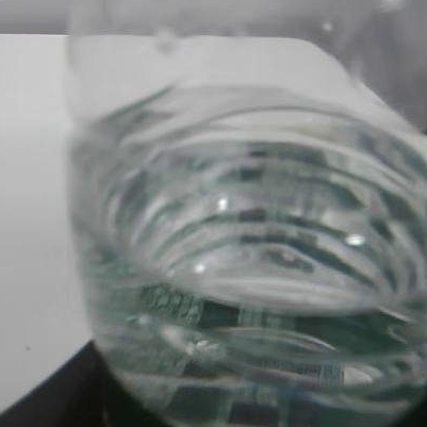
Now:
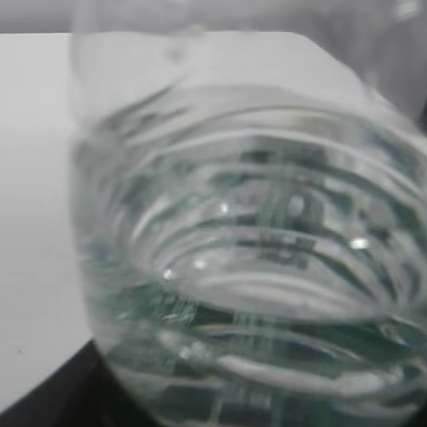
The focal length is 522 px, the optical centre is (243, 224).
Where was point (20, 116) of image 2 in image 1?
[29, 118]
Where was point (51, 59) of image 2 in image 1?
[60, 62]
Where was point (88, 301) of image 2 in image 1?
[93, 301]
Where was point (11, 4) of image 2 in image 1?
[21, 7]
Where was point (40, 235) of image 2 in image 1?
[47, 236]
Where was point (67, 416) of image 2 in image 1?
on the gripper
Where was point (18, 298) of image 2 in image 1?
[24, 297]
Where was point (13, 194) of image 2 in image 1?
[20, 194]
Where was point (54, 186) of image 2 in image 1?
[61, 188]
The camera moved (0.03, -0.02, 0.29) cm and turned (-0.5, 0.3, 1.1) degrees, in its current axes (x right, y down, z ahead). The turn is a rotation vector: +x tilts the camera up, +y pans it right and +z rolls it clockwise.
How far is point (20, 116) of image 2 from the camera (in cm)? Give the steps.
In image 1: (29, 118)
Lens distortion: small
Corrected for the turn = (29, 118) rotated by (0.5, -0.3, -1.1) degrees = (23, 117)
Parallax in x = 23 − 20 = 3 px, too small to triangulate
Depth ≈ 31.9 cm
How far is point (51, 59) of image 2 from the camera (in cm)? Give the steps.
In image 1: (60, 62)
Lens distortion: small
Corrected for the turn = (60, 62) rotated by (0.5, -0.3, -1.1) degrees = (53, 60)
Parallax in x = 53 − 51 = 2 px, too small to triangulate
Depth ≈ 41.3 cm
